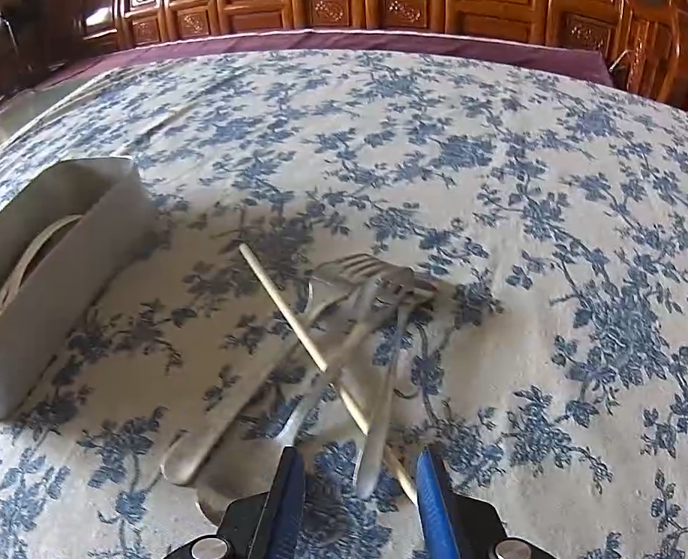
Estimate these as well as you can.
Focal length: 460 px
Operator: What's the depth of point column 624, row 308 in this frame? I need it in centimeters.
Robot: 24.7
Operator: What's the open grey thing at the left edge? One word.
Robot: Container
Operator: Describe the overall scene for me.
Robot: A few metal utensils and a thin wooden stick lie in a loose pile on a white cloth with blue flowers. A grey open container sits on the left, and carved wooden furniture lines the background. The gripper's two blue-lined jaws are at the bottom.
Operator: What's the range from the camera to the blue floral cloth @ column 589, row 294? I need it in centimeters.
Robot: 25.6
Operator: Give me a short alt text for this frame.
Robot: A gripper reaches toward a pile of utensils on a table with a floral cloth.
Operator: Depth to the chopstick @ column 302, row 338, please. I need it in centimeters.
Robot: 24.1
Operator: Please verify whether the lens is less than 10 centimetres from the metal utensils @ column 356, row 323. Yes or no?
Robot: no
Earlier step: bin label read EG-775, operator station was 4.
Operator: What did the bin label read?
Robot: The bin label read EG-775.
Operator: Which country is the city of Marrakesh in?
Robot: Marrakesh is in Morocco.
